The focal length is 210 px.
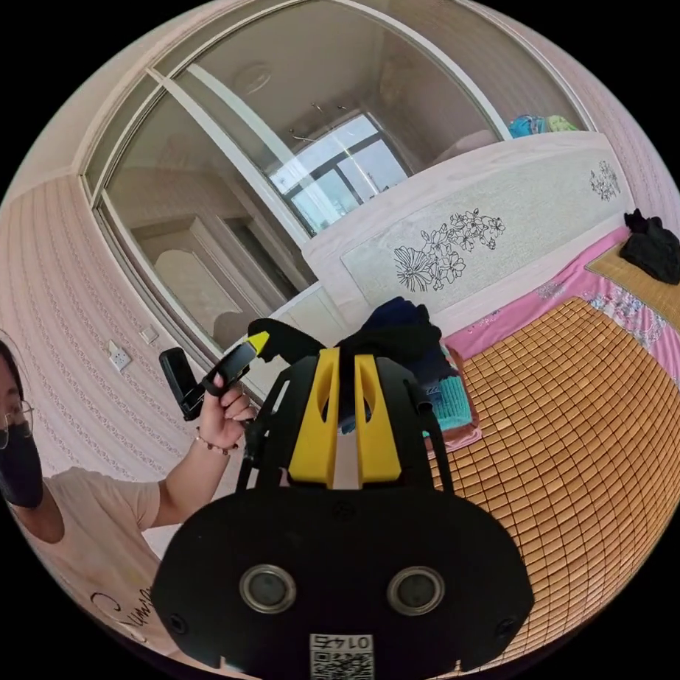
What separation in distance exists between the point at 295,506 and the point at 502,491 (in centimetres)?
55.7

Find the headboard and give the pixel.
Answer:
(505, 209)

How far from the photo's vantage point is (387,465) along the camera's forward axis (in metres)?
0.058

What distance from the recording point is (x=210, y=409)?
25.3 cm

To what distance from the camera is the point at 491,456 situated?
389mm

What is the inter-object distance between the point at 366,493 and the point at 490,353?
78.0cm

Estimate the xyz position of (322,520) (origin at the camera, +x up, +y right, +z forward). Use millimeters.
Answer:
(-45, -5, 40)

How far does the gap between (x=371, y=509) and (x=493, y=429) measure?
23.59 inches

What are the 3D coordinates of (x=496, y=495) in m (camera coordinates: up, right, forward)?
(-0.355, 0.363, 0.306)

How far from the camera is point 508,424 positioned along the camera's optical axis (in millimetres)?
413

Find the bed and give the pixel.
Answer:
(579, 446)

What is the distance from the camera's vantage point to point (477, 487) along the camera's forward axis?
0.354m

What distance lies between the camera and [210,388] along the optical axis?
0.795 ft

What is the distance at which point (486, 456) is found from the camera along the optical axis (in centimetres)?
39.6

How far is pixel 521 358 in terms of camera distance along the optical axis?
1.686 ft

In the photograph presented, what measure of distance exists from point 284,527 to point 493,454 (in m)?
0.586
